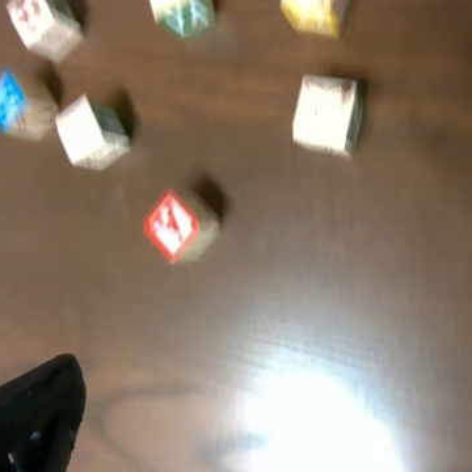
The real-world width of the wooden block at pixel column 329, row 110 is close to 3.6 cm.
